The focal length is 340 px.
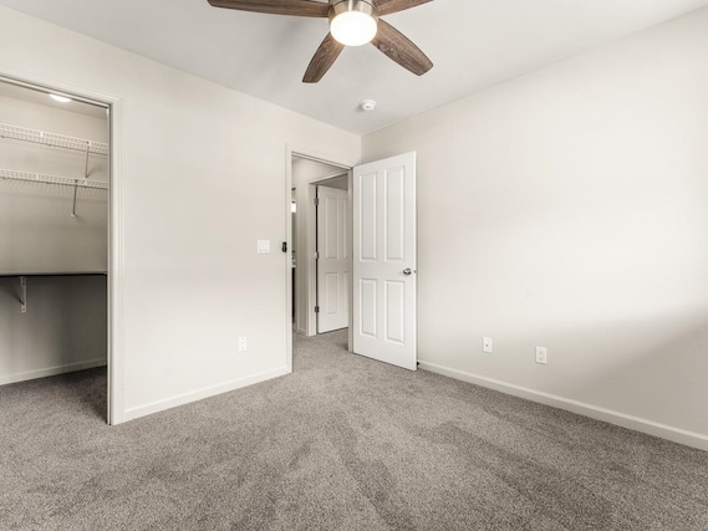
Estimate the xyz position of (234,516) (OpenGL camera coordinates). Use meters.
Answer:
(-0.48, -1.02, -1.38)

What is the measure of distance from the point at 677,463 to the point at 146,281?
3241mm

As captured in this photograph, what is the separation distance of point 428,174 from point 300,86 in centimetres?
131

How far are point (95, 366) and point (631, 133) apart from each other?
15.7ft

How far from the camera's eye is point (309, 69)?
1908 millimetres

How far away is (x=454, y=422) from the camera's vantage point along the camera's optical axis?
2.11 m

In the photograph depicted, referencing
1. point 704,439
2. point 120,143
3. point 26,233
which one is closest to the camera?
point 704,439

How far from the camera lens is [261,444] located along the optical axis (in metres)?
1.90

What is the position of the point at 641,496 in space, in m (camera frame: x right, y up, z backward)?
(1.26, -1.02, -1.42)

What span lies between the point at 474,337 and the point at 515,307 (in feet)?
1.43

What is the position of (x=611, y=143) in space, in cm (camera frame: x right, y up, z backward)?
(163, 77, -205)

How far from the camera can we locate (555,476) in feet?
5.12

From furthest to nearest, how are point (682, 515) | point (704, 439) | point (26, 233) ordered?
1. point (26, 233)
2. point (704, 439)
3. point (682, 515)

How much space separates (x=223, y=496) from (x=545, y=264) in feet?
7.73

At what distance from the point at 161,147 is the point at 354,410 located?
88.4 inches

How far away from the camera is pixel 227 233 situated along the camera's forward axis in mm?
2693

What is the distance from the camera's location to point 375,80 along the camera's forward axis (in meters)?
2.53

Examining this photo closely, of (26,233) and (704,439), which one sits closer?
(704,439)

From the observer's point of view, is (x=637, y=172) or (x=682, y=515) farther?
(x=637, y=172)

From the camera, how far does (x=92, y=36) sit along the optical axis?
2.12 meters

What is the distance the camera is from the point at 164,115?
7.85 feet

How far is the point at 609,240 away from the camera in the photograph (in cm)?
207

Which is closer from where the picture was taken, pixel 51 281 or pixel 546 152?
pixel 546 152
